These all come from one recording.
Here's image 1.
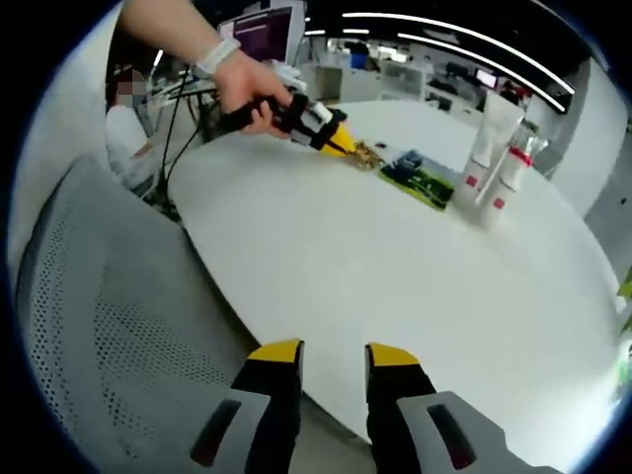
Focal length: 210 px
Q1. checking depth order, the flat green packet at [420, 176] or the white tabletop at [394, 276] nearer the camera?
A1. The white tabletop.

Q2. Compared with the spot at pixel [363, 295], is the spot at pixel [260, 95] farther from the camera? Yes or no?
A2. Yes.

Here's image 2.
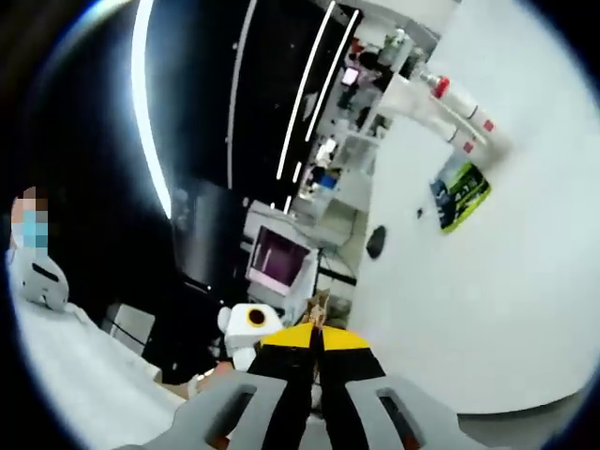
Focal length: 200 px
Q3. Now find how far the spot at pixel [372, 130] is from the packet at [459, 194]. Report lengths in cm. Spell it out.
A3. Two hundred thirty-one centimetres.

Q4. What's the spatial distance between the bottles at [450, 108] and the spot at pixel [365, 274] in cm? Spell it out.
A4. Forty-eight centimetres.

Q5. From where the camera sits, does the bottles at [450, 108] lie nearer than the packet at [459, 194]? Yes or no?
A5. Yes.

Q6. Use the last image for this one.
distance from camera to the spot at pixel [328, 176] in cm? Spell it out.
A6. Three hundred centimetres.

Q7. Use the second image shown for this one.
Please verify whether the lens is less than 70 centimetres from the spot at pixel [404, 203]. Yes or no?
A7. Yes.

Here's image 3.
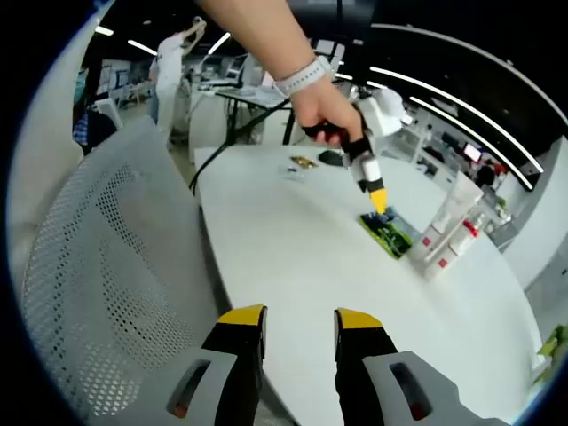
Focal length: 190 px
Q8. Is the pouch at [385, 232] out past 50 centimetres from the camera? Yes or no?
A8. No.

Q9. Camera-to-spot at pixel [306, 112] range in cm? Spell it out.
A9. Twenty-one centimetres.

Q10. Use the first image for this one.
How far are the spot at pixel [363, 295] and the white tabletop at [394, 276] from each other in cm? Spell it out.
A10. Four centimetres.

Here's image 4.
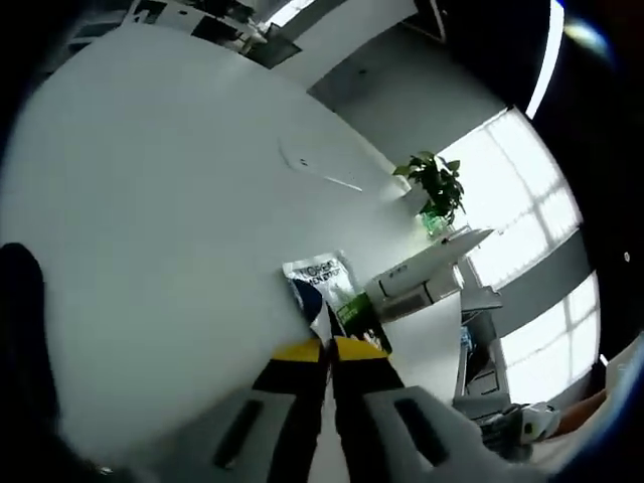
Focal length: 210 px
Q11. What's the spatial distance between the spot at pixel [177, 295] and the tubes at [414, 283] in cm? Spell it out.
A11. Twenty-three centimetres.

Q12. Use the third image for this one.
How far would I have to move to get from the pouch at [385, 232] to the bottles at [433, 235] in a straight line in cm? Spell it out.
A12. Ten centimetres.

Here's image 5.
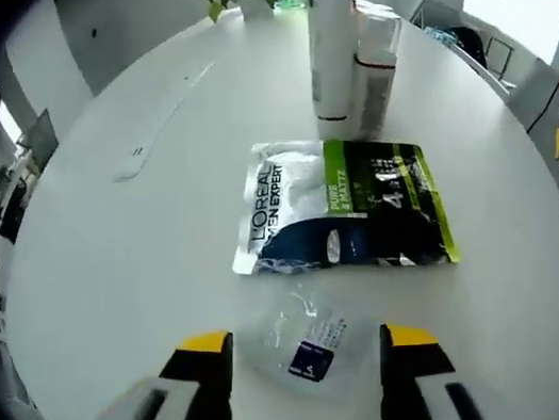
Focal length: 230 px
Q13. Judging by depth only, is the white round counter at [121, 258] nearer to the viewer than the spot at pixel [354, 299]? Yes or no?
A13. No.

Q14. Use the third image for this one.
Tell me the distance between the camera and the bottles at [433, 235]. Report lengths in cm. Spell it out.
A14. Twenty-six centimetres.

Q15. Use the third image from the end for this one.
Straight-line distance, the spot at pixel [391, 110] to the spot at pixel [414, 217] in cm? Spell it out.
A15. Thirty-four centimetres.

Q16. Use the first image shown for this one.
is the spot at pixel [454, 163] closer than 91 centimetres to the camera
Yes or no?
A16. Yes.

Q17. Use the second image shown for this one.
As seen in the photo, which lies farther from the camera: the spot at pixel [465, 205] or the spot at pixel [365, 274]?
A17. The spot at pixel [365, 274].

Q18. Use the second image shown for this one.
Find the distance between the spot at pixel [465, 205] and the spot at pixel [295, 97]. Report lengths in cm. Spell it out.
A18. Four hundred sixty-two centimetres.

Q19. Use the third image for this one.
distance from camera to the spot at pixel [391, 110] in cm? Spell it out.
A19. Twenty centimetres.

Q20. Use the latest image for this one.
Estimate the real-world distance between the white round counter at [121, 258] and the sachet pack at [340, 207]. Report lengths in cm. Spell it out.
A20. Twenty centimetres.

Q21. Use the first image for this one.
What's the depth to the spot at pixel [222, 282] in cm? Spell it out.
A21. Eighteen centimetres.

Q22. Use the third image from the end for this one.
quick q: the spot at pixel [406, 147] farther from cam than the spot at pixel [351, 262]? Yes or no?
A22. Yes.

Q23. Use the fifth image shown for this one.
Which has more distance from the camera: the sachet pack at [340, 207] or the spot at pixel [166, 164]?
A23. The spot at pixel [166, 164].

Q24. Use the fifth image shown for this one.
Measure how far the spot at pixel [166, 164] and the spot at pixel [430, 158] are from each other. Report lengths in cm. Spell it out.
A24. Twenty-seven centimetres.

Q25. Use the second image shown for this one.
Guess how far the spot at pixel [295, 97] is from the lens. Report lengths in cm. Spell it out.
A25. Three hundred sixty-six centimetres.

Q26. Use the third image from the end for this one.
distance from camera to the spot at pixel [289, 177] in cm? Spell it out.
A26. Forty-one centimetres.

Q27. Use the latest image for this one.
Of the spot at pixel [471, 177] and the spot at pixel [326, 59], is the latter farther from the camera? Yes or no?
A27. No.

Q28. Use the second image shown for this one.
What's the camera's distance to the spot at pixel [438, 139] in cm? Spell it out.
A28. Thirty-eight centimetres.

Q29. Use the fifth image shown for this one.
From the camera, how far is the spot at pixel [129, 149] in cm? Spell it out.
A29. Twenty-six centimetres.

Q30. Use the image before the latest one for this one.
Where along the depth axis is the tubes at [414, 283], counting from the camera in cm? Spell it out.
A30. Twenty-three centimetres.

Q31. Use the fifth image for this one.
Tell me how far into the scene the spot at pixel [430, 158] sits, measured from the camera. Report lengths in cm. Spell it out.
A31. Eighteen centimetres.

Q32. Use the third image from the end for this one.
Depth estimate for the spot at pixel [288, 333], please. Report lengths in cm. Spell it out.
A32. Seventeen centimetres.

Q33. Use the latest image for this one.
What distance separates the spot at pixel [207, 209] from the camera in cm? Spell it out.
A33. Eighteen centimetres.

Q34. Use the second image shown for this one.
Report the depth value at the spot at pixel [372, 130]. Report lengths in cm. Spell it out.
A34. Two hundred fifteen centimetres.

